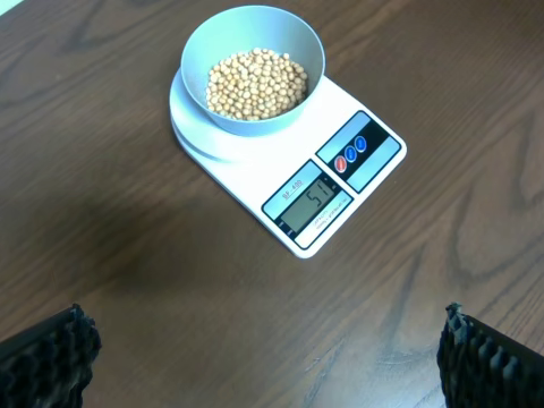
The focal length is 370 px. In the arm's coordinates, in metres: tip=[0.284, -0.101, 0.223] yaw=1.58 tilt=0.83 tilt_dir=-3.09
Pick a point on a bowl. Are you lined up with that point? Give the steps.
Bowl: at (197, 47)
Where the gripper would land, going straight down: (277, 343)
Offset right in the image ~ -0.071 m
Offset up in the image ~ 0.242 m
Image right, in the arm's axes = (cos(yaw), sin(yaw)) = (cos(1.58), sin(1.58)) = (-0.009, 1.000)
Image up, in the arm's axes = (-sin(yaw), cos(yaw)) = (-1.000, -0.009)
Move = offset right * image right + offset up * image up = -0.071 * (-0.009, 1.000) + 0.242 * (-1.000, -0.009) = (-0.241, -0.073) m
New position = tip + move = (0.284, -0.101) + (-0.241, -0.073) = (0.043, -0.174) m
Distance to move = sqrt((-0.241)**2 + (-0.073)**2) = 0.252 m
Lined up (within 0.02 m)? 0.252 >= 0.02, so no
